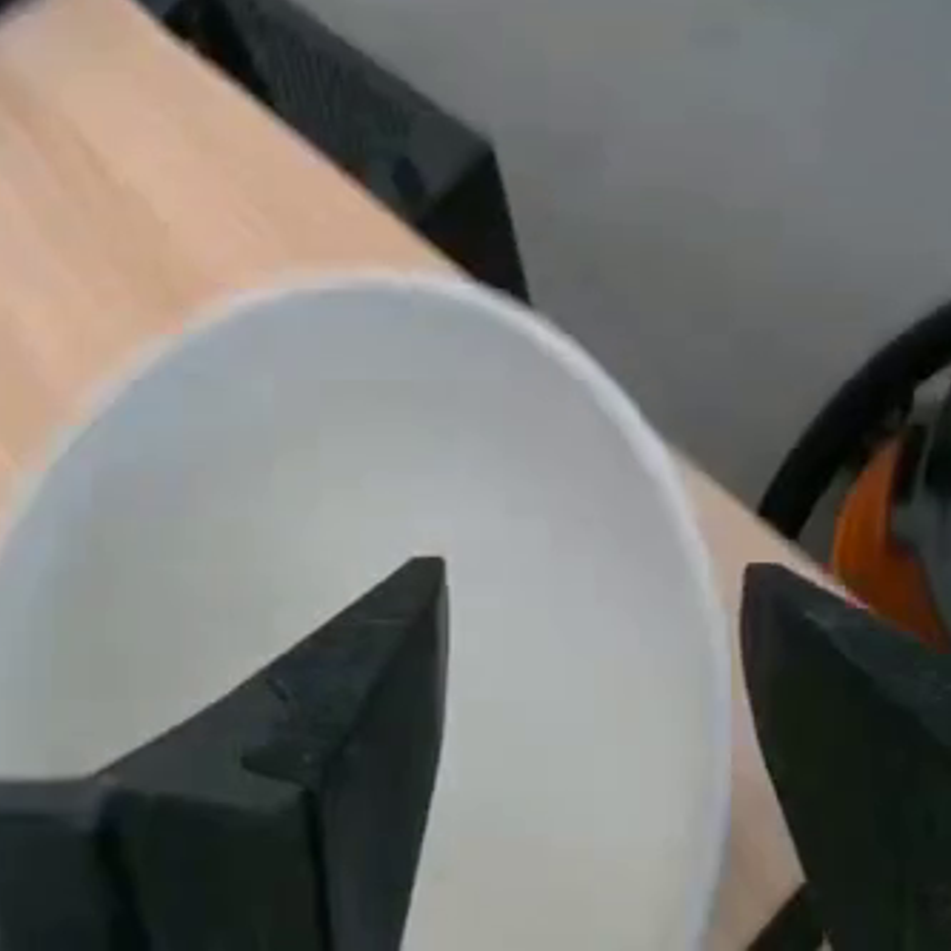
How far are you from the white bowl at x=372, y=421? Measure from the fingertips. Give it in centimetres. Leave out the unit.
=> 11.1
